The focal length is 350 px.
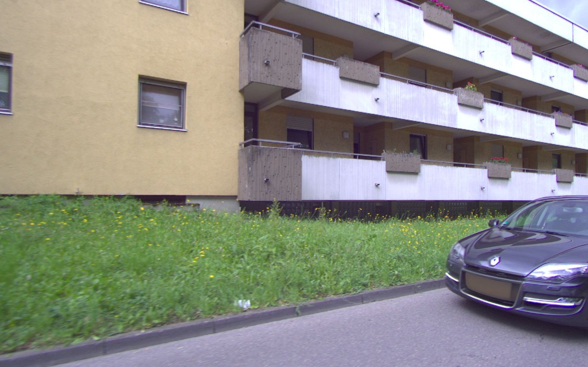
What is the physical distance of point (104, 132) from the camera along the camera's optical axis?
750cm

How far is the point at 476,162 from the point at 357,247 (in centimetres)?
1322

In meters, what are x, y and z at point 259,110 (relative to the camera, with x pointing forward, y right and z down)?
(11.05, -1.09, -2.22)

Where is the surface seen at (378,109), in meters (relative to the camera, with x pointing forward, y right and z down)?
(11.63, 2.82, -2.37)

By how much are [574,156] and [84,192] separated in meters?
27.7

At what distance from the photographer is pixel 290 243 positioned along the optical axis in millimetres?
6048

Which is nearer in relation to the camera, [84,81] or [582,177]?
[84,81]

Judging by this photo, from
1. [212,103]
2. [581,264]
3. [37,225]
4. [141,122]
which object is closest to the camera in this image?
[581,264]

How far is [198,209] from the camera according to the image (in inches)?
305

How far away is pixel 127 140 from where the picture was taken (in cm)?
773

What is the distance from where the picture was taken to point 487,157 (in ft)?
56.6

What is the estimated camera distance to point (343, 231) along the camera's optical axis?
6588 mm

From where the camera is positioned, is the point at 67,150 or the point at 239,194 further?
the point at 239,194

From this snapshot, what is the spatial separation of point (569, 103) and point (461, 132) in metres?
11.0

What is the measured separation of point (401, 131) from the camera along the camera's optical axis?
46.7 ft

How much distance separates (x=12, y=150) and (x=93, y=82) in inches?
77.9

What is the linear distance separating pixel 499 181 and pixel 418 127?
14.0ft

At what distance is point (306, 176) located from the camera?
10.1m

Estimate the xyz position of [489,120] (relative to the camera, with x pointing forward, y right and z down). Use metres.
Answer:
(14.82, 8.32, -2.58)

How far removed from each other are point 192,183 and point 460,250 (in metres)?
6.05

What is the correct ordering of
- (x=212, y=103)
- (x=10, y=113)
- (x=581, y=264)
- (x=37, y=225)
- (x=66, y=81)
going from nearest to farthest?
(x=581, y=264)
(x=37, y=225)
(x=10, y=113)
(x=66, y=81)
(x=212, y=103)

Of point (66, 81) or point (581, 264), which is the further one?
point (66, 81)

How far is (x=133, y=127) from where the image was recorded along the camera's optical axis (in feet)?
25.4
